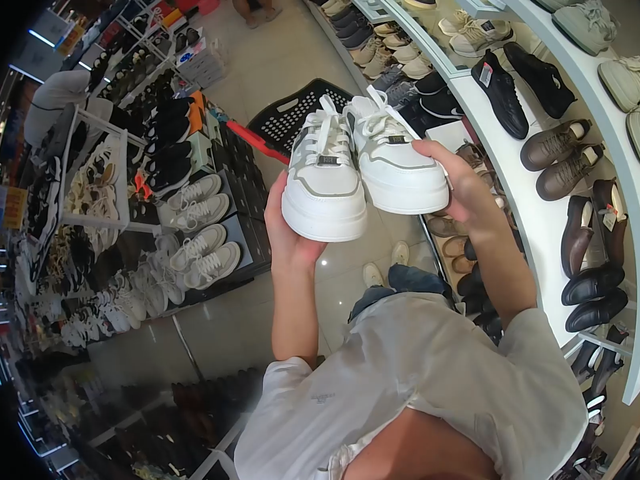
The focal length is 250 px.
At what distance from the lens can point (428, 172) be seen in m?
0.227

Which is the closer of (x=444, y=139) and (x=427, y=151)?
(x=427, y=151)

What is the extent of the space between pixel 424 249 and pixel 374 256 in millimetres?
304

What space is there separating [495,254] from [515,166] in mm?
465

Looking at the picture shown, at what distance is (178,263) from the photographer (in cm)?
84.2

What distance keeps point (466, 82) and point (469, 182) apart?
58.7 centimetres

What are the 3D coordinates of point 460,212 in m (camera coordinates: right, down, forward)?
(0.169, -0.033, 0.263)

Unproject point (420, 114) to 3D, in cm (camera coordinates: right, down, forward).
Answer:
(46.5, -60.1, 98.9)

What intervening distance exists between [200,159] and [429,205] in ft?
3.132

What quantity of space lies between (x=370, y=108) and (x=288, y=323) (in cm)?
33.3

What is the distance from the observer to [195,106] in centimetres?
95.5

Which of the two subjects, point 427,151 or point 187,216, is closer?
point 427,151

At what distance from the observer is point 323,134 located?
0.284 meters

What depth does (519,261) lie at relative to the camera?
251 mm

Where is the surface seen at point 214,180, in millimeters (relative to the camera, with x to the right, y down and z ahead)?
(-436, -238, 923)

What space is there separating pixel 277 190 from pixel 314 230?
88 mm

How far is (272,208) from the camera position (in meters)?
0.310

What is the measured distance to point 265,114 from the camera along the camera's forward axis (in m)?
0.963

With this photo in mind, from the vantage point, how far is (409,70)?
940 mm

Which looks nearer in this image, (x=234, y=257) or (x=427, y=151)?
(x=427, y=151)

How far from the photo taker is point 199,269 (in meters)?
0.841
